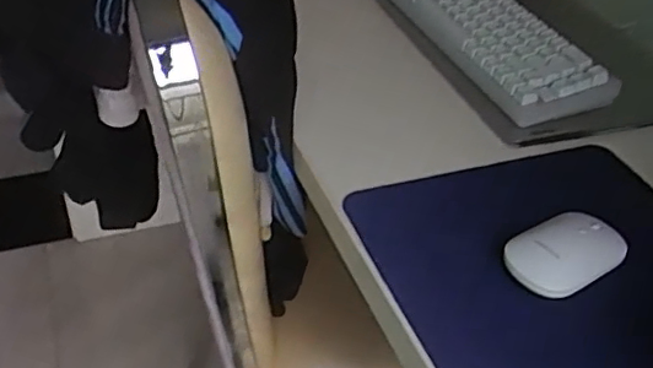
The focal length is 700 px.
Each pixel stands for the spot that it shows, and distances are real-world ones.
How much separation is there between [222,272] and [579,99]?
0.38 meters

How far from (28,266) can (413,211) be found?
3.936 ft

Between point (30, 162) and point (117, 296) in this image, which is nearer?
point (117, 296)

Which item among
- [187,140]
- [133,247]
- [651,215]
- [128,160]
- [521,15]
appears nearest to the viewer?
[187,140]

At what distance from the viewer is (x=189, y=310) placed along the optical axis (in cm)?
143.8

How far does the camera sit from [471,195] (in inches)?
23.94

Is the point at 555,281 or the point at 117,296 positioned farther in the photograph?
the point at 117,296

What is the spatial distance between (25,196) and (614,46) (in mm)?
1297

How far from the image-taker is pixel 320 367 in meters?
0.90

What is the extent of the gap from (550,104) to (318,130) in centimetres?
36.7

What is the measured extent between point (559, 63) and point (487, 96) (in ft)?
0.25

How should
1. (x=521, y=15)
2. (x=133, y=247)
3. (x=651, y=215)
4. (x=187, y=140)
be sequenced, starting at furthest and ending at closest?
(x=133, y=247) > (x=521, y=15) > (x=651, y=215) > (x=187, y=140)

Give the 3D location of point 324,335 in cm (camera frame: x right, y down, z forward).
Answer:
(-0.2, 20.1, 92.6)

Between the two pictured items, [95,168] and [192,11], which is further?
[95,168]

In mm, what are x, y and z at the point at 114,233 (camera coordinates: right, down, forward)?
(-476, 112, 1575)

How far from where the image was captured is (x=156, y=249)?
5.034 feet

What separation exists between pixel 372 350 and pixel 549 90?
0.41 metres

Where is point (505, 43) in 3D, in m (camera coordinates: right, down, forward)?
(0.187, -0.147, 0.734)

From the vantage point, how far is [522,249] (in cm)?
52.9

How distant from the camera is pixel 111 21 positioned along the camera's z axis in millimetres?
520

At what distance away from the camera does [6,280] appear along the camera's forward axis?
1.53 metres

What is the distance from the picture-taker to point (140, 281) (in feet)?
4.93

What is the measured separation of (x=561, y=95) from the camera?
2.202 feet
